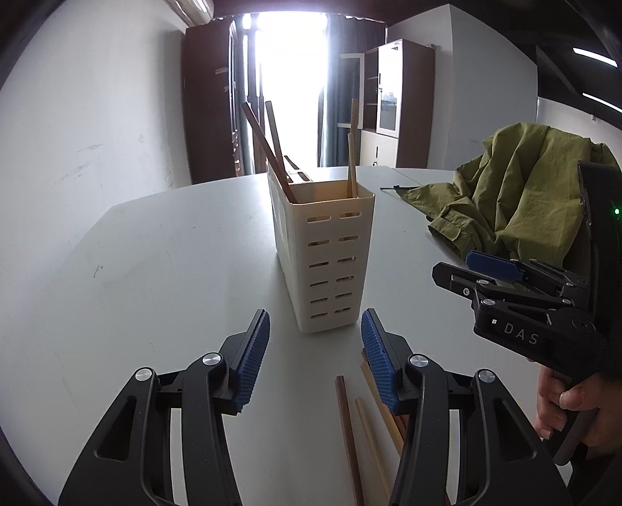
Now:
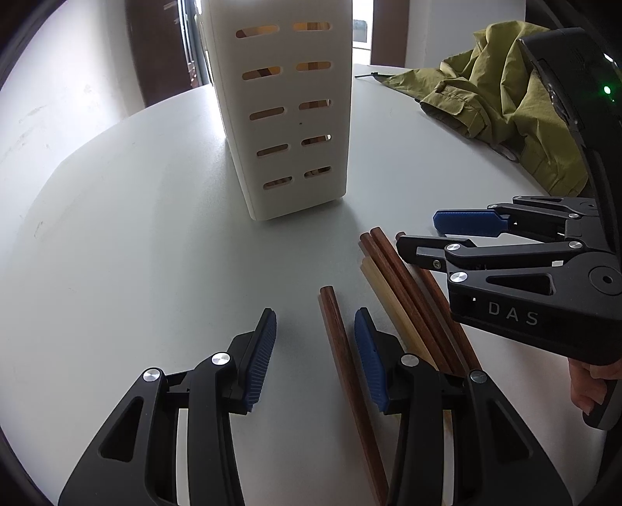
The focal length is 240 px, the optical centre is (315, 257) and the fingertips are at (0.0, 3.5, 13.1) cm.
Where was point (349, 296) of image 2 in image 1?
[353, 385]
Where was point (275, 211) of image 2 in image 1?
[315, 328]
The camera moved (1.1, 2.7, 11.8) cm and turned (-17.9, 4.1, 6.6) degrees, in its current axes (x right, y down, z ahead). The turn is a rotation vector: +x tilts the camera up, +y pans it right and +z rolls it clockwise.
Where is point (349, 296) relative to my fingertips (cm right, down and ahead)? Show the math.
In image 1: (353, 385)
Lens distortion: too large to triangulate
Depth by eye ≈ 13.4 cm
Right of the camera = (x - centre x) · depth / focal length = (349 - 315) · 13.4 / 240 = 1.9 cm
Down from the camera = (y - centre y) · depth / focal length = (296 - 257) · 13.4 / 240 = 2.2 cm
Offset = (right, down, depth) - fingertips = (1.9, 2.2, 13.4) - (0.0, 3.5, 13.1) = (1.9, -1.3, 0.3) cm
Between the fingers? maybe
